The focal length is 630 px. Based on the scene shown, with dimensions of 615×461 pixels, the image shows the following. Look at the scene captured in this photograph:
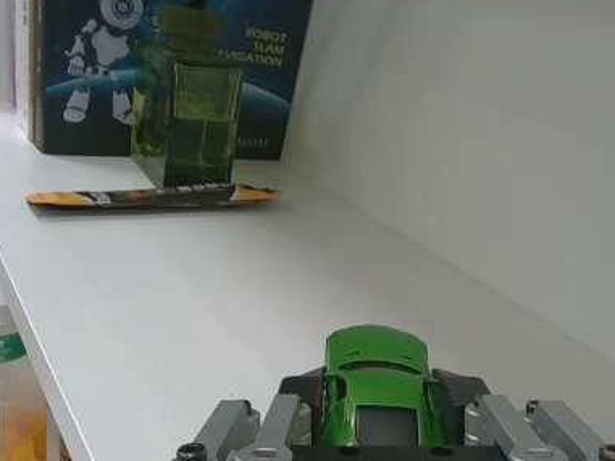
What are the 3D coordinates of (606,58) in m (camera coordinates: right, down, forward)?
(0.143, -0.083, 0.294)

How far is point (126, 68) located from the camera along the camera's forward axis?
0.461 metres

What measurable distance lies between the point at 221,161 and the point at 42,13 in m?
0.153

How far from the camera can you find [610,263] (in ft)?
0.981

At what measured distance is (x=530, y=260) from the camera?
0.339 m

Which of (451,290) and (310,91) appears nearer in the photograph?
(451,290)

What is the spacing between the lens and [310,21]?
1.634 feet

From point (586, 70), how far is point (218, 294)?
0.211 m

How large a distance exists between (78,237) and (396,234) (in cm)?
19.8

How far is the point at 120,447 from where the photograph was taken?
0.663 ft

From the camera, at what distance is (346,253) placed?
38.1cm

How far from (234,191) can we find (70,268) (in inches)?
5.40

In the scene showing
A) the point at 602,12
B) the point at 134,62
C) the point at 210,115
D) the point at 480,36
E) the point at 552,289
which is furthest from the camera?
the point at 134,62

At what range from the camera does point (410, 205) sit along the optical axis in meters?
0.416

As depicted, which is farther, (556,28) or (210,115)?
(210,115)

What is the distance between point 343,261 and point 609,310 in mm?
147

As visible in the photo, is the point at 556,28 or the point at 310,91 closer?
the point at 556,28

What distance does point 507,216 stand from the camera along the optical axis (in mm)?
350

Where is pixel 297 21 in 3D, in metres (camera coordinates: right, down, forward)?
(-0.007, -0.162, 0.495)

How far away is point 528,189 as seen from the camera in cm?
33.6

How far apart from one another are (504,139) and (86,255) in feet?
0.758

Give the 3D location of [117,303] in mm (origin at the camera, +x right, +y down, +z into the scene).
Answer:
(-84, 33, 284)

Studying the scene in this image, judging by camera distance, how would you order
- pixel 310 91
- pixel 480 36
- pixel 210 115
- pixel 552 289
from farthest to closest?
pixel 310 91, pixel 210 115, pixel 480 36, pixel 552 289
